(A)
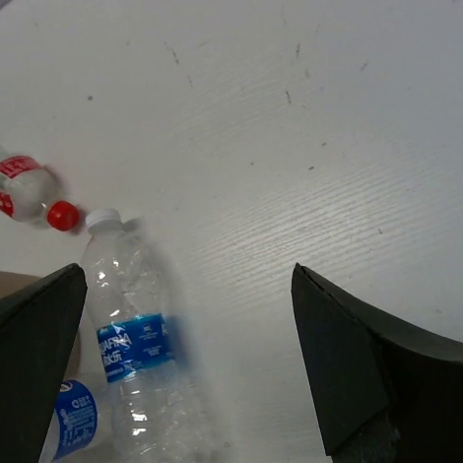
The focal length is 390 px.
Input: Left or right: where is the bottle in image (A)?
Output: left
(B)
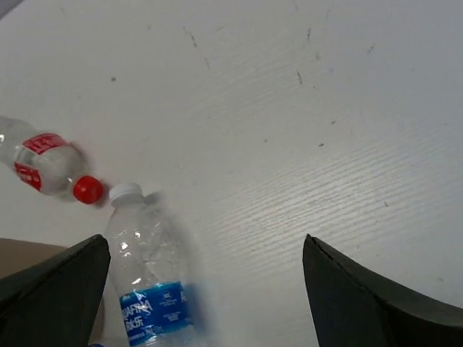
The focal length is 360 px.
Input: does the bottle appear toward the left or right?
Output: left
